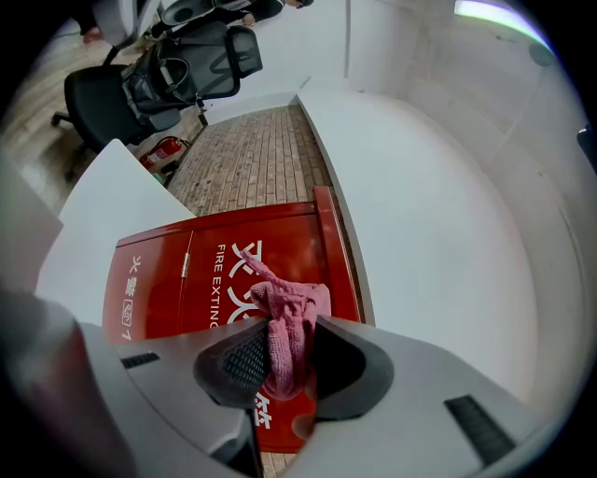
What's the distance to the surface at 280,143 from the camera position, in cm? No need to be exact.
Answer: 102 cm, roughly.
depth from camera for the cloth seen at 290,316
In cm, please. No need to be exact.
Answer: It's 9 cm away.
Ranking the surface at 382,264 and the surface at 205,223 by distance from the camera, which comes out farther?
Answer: The surface at 382,264 is farther.
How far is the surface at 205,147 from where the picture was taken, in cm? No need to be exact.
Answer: I'd estimate 118 cm.
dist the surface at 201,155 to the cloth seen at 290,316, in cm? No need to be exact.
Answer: Around 167 cm.
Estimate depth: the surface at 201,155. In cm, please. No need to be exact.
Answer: Looks like 112 cm.
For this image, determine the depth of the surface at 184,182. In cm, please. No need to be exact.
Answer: 97 cm, roughly.
